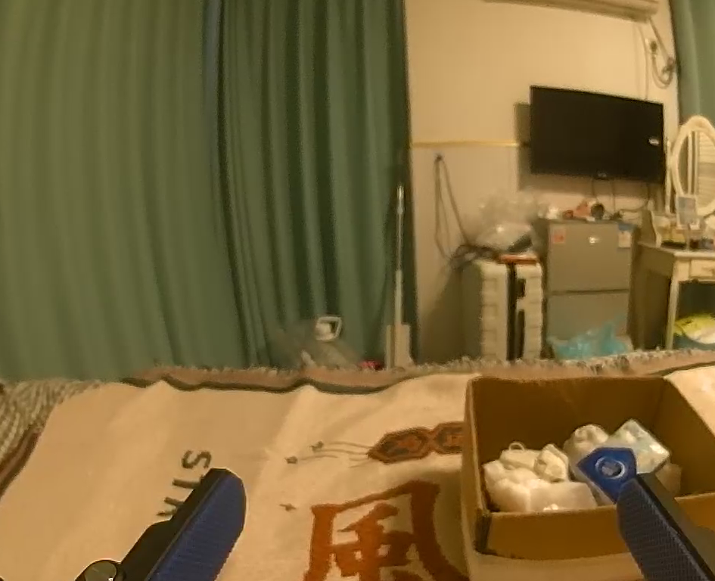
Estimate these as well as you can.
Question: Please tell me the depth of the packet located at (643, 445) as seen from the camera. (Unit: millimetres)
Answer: Its depth is about 328 mm.

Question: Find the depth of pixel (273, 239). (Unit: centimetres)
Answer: 227.5 cm or so.

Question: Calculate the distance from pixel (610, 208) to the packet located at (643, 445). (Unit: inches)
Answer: About 80.0 in, straight-line.

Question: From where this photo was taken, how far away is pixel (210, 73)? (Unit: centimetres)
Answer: About 201.9 cm.

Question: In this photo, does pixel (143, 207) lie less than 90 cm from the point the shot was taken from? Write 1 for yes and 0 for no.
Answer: 0

